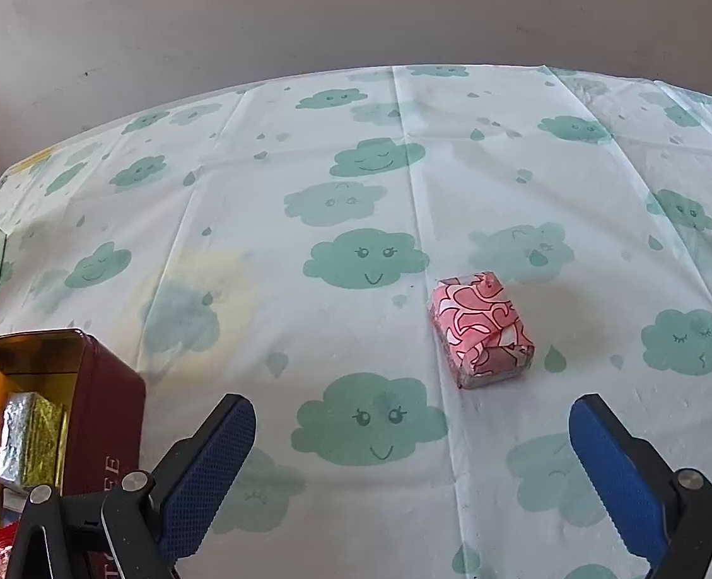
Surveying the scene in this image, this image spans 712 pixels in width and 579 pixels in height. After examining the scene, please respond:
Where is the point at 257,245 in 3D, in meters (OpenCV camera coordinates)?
(-0.062, -0.027, 0.240)

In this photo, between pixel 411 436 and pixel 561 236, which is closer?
pixel 411 436

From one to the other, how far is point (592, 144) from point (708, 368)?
0.21m

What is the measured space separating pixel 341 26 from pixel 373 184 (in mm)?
866

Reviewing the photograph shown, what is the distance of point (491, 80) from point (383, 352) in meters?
0.32

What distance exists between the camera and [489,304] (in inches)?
6.39

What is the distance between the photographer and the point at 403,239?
224mm

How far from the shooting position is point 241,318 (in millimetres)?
208

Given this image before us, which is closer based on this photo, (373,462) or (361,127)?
(373,462)

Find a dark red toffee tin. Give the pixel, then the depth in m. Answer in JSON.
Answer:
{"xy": [99, 400], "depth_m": 0.148}

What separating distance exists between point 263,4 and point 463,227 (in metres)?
0.98

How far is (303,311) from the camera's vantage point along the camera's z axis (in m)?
0.21

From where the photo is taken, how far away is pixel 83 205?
31.4cm

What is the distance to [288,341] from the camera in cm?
19.6

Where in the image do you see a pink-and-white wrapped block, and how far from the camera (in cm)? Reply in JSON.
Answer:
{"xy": [481, 337], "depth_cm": 15.3}

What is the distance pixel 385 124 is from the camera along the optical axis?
12.02 inches

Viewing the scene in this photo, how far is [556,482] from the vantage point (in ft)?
0.44

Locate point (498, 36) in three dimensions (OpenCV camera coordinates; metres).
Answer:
(0.360, -0.691, 0.838)
